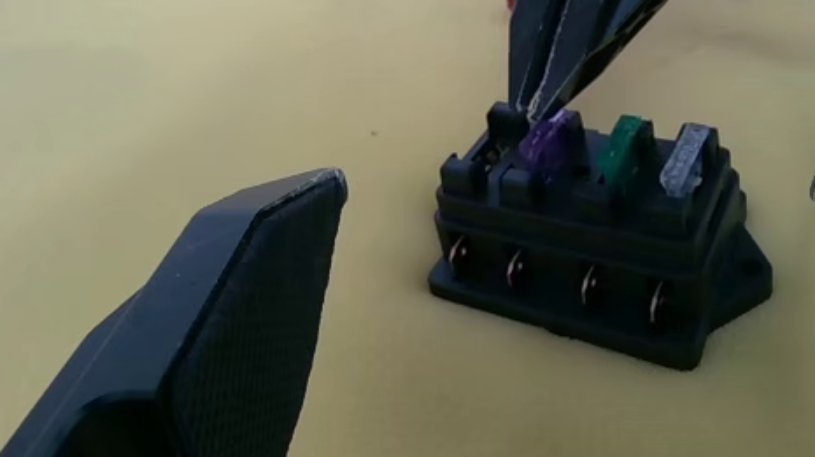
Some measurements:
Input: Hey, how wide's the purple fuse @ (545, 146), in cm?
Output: Approximately 1.0 cm.
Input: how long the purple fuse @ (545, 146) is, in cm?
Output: Approximately 1.5 cm.
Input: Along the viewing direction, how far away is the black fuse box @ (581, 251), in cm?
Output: Approximately 14.6 cm.
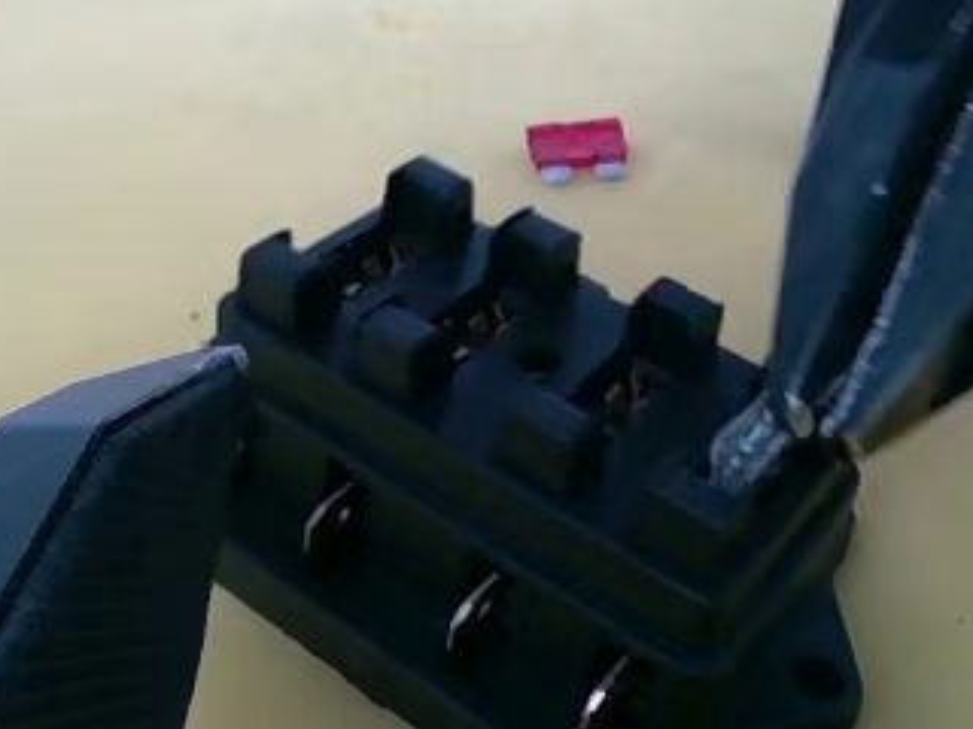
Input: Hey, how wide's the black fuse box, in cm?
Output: Approximately 5.2 cm.
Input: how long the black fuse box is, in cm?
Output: Approximately 7.8 cm.
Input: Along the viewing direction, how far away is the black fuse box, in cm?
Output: Approximately 11.7 cm.
